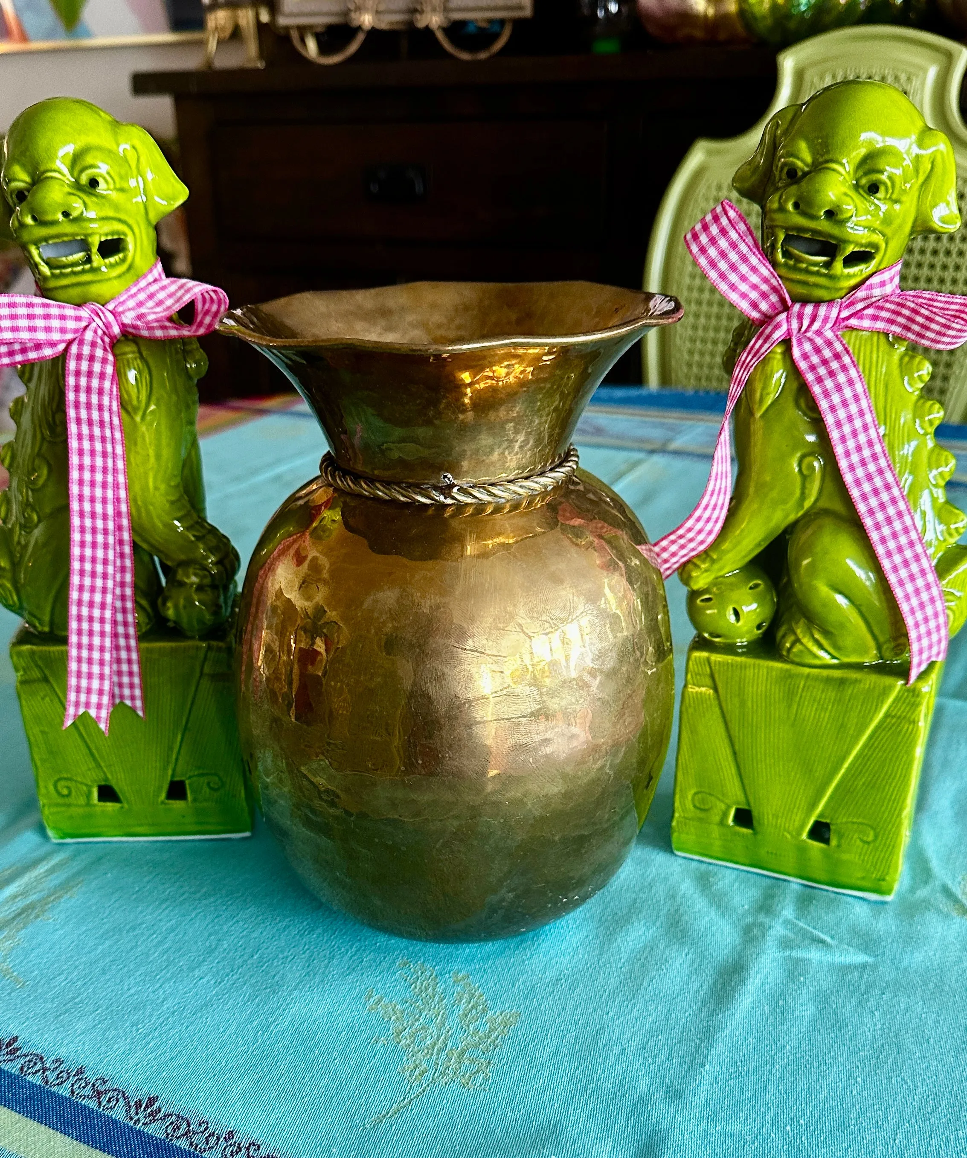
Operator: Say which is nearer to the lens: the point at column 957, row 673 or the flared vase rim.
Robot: The flared vase rim.
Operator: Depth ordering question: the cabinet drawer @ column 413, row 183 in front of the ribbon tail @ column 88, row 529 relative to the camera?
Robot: No.
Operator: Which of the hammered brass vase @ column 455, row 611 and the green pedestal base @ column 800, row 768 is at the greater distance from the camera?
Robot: The green pedestal base.
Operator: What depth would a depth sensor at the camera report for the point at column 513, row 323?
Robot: 68.3 cm.
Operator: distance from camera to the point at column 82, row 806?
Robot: 73.2 cm.
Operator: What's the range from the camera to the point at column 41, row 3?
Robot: 243.2 cm.
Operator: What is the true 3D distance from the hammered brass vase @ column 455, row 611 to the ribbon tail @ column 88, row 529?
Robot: 17.9 cm.
